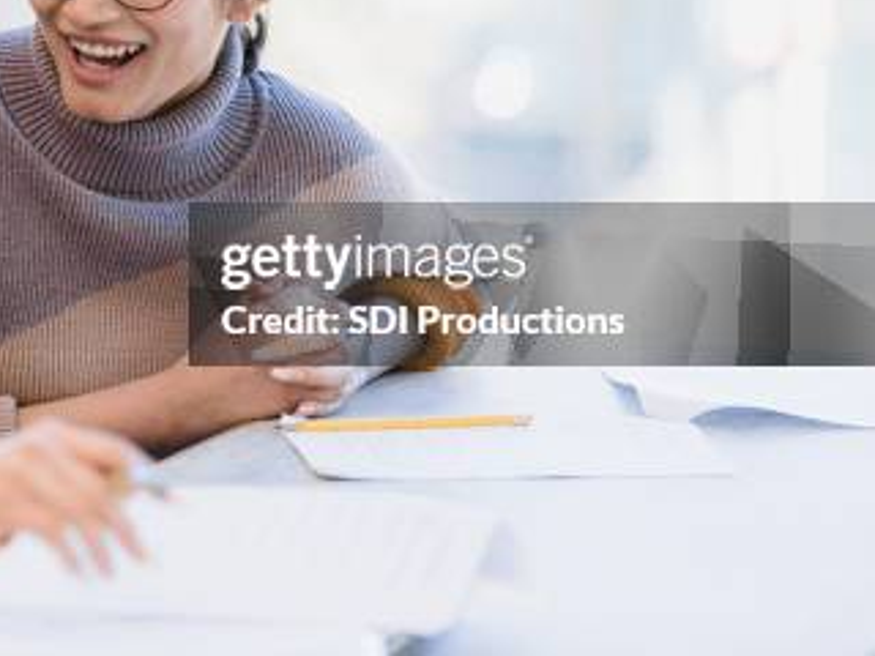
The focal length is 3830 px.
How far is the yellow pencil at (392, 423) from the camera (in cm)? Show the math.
Opposite edges: (281, 426), (532, 420)
Physical size across the line of sight ≈ 17.1 cm
Size in pixels = sqrt((532 - 281)^2 + (426 - 420)^2) = 251 px
Distance from the camera = focal length * physical size / size in pixels = 3830 * 17.1 / 251 = 260.9 cm
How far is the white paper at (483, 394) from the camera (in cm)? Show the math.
Opposite edges: (340, 406), (631, 406)
Physical size across the line of sight ≈ 20.7 cm
Size in pixels = 631 - 340 = 291 px
Distance from the camera = focal length * physical size / size in pixels = 3830 * 20.7 / 291 = 272.4 cm
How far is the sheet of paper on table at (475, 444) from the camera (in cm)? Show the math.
Opposite edges: (289, 447), (718, 449)
Physical size across the line of sight ≈ 28.4 cm
Size in pixels = sqrt((718 - 289)^2 + (449 - 447)^2) = 429 px
Distance from the camera = focal length * physical size / size in pixels = 3830 * 28.4 / 429 = 253.5 cm
